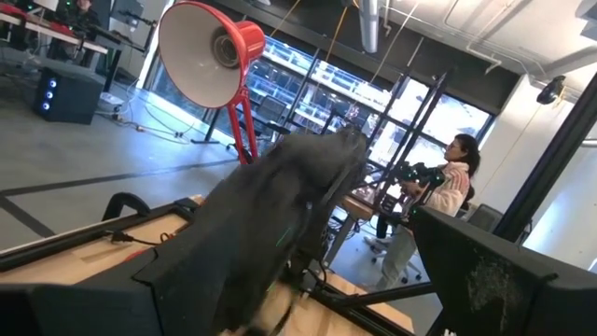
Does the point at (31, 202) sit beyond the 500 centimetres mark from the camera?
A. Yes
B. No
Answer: B
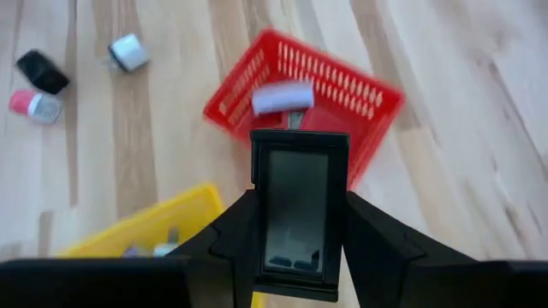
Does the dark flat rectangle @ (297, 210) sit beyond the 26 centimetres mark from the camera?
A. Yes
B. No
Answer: B
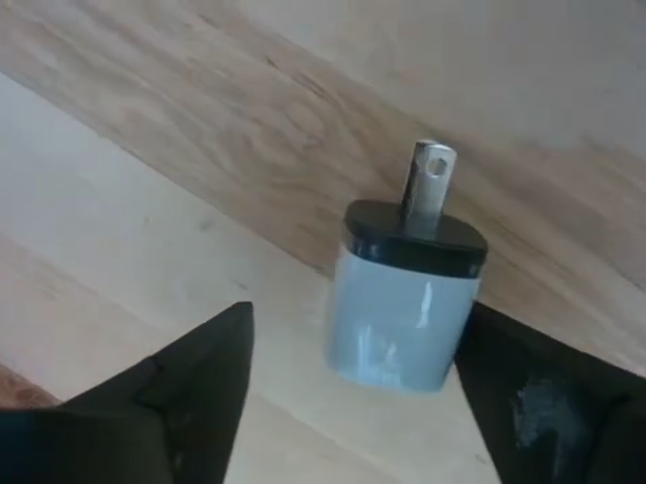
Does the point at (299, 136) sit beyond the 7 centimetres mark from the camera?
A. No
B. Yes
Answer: B
